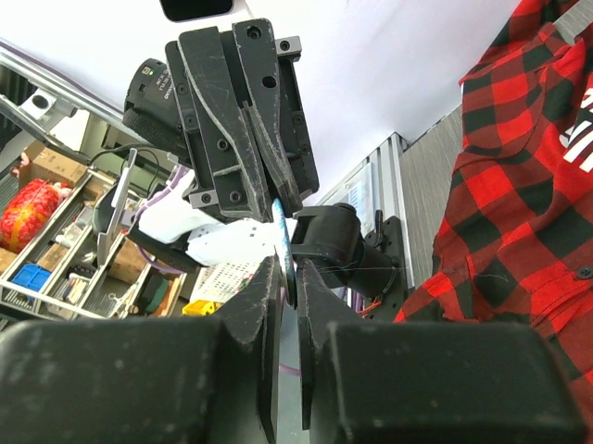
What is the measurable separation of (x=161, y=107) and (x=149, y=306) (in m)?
3.669

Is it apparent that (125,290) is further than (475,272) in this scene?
Yes

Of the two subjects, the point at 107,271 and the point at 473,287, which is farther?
the point at 107,271

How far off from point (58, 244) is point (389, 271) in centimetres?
388.8

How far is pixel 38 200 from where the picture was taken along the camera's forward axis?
3442 millimetres

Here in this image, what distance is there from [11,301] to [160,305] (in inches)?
47.90

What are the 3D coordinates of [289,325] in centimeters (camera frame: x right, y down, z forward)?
(-1.5, 18.8, 65.7)

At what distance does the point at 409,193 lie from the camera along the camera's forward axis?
1.795 ft

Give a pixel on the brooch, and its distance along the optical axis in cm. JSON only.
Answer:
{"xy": [282, 233], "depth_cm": 13.5}

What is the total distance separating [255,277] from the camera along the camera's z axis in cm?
11.8

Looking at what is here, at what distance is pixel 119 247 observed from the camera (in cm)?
375.3

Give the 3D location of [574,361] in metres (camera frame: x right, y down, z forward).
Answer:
(0.199, 0.101, 0.258)

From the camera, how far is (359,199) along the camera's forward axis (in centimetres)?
66.7

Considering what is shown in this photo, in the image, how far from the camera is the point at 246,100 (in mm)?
181

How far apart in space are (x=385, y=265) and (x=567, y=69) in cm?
28.2

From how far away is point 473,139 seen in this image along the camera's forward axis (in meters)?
0.449

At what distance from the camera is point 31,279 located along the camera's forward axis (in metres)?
3.174

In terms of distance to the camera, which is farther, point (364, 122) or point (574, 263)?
point (364, 122)
